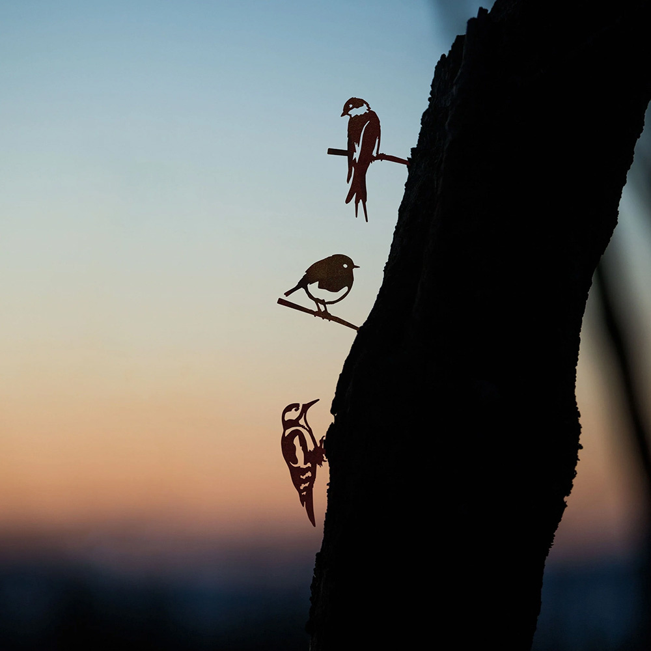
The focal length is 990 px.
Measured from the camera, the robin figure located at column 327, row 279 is 167cm away.
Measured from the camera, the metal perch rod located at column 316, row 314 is 163cm away.
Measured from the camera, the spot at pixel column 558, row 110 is 124cm away.
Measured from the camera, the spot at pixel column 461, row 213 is 124cm away.
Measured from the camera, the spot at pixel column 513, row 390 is 121cm away.
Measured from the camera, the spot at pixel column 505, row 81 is 126cm away.
